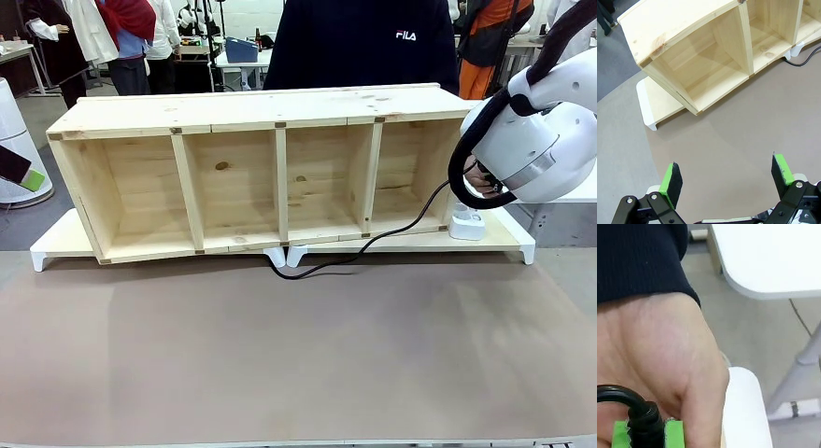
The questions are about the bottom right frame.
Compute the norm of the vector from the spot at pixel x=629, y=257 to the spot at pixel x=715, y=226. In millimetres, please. 378 millimetres
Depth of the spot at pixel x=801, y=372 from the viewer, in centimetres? 95.5 centimetres
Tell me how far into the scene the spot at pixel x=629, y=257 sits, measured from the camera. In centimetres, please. 17.7 centimetres
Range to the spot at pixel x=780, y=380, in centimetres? 140.5 centimetres
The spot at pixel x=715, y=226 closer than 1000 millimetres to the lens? Yep
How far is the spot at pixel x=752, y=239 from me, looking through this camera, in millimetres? 518 millimetres
